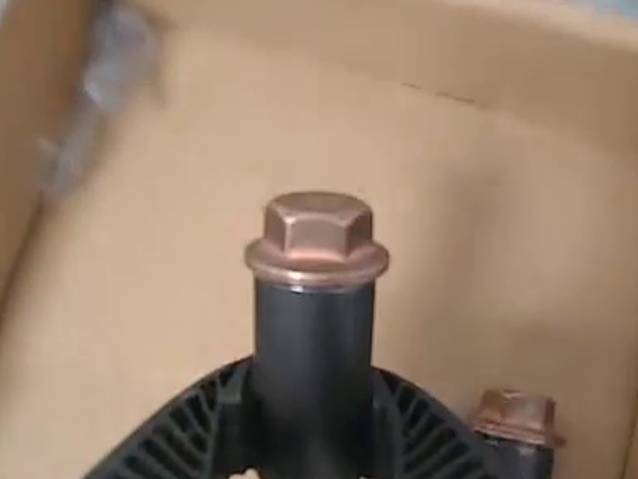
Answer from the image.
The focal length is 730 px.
Tell me if the sleeve at 309,338 is farther away than the cardboard box at 442,30.
[a] Yes
[b] No
Answer: [b] No
How long would a straight line from the sleeve at 309,338 to the cardboard box at 442,30 be?
[a] 0.14 metres
[b] 0.10 metres
[c] 0.21 metres
Answer: [b] 0.10 metres
Camera distance of the point at 551,205?
[a] 1.14 metres
[b] 0.34 metres
[c] 0.19 metres
[d] 0.62 metres
Answer: [c] 0.19 metres
Let me know the depth of the point at 530,252.
[a] 0.18 metres
[b] 0.09 metres
[c] 0.03 metres
[d] 0.05 metres
Answer: [a] 0.18 metres
I need the actual distance from the point at 419,293 to the point at 474,239, not the on-screen one. [m] Roughly is fine.
Answer: 0.02 metres.
